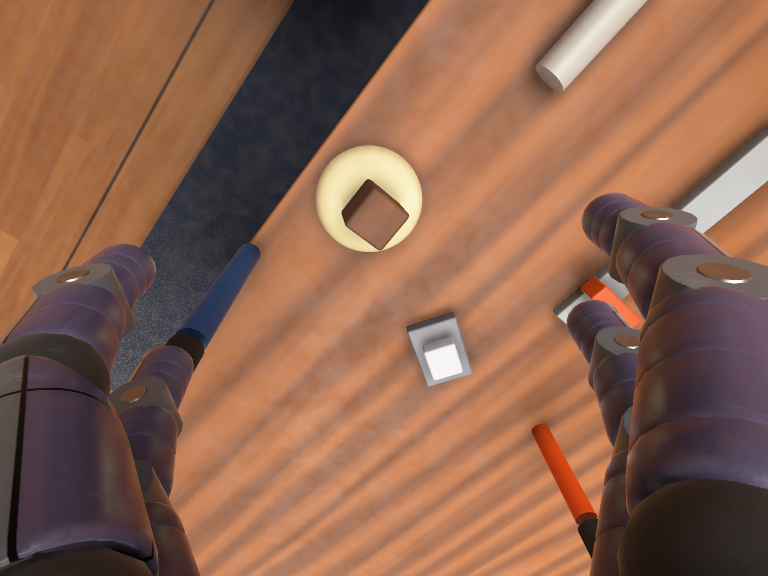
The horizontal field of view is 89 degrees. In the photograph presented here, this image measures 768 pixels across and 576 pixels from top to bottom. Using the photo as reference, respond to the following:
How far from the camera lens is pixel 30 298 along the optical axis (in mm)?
1189

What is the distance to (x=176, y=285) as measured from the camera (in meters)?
1.179

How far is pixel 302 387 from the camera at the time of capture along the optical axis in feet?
1.334

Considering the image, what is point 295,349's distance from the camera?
1.262 feet

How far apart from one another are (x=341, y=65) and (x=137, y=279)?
3.186ft

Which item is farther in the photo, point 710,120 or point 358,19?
point 358,19

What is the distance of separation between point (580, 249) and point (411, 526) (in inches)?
16.31

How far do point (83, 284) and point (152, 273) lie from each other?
0.034 metres

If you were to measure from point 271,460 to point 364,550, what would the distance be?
212mm

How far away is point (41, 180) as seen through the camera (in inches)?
40.87

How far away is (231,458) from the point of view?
0.448m

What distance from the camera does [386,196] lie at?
0.267 meters

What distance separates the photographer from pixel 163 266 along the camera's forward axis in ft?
3.773

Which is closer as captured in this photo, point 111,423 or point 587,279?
point 111,423

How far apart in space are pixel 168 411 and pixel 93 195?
1.207m

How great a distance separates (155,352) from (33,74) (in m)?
1.194

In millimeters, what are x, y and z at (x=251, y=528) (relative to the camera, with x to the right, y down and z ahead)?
(-171, 310, 507)

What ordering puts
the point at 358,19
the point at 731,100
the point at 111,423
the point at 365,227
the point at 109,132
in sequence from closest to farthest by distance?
the point at 111,423, the point at 365,227, the point at 731,100, the point at 358,19, the point at 109,132

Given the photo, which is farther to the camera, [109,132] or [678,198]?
[109,132]

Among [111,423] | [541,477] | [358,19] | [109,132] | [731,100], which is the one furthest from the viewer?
[109,132]

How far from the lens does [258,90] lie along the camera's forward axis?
0.957 m

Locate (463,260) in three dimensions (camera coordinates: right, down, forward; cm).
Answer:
(7.1, -2.5, 35.1)

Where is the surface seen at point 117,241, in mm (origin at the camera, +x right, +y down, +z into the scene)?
(-761, -133, 1123)
